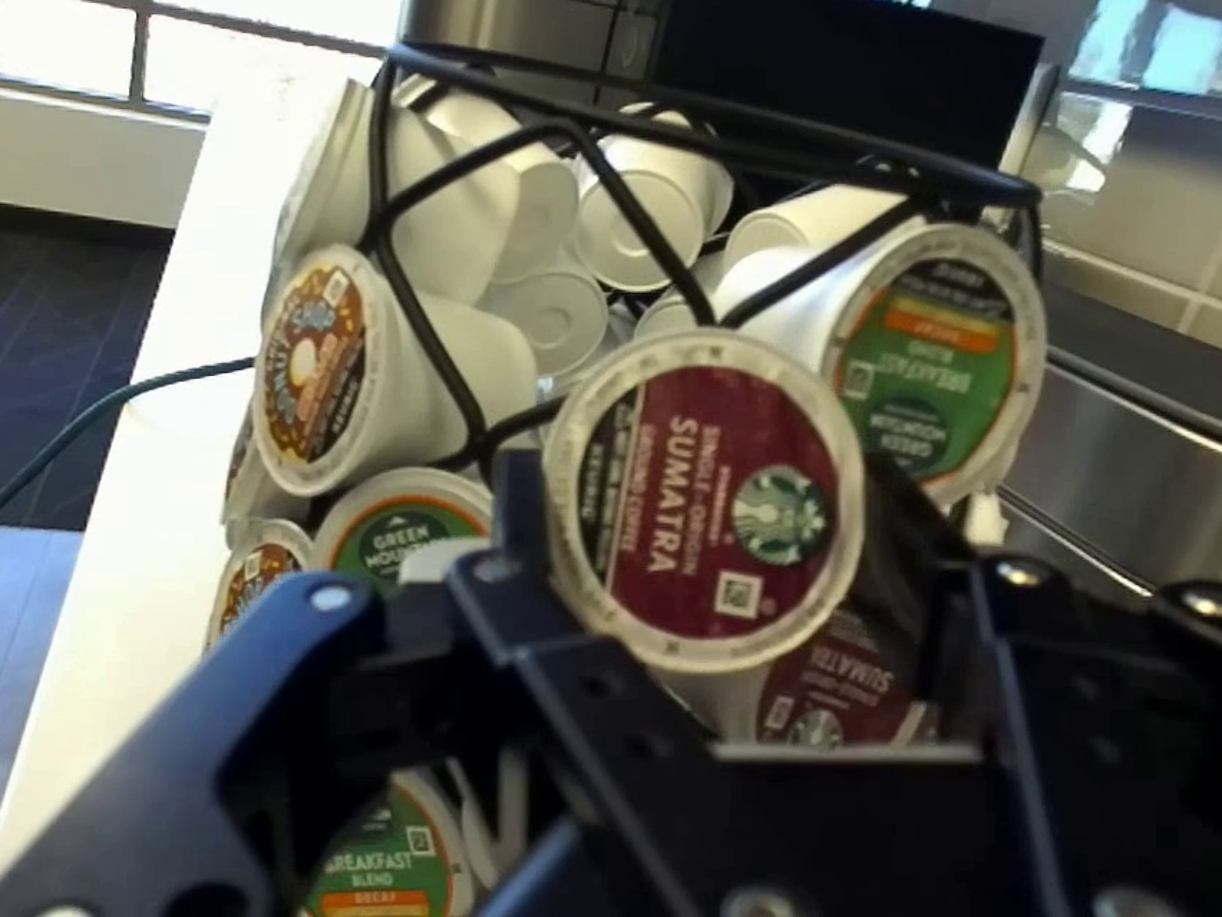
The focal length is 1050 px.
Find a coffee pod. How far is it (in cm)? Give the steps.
Location: (703, 469)
Endpoints: (692, 331), (720, 673)
Apparent size = sqrt((720 - 692)^2 + (673 - 331)^2) = 343 px
Real size: about 5.0 cm
Distance = focal length * real size / apparent size = 1050 * 5.0 / 343 = 15.3 cm
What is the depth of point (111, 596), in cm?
47.3
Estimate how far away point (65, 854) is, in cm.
8.1
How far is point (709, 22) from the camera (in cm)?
53.6
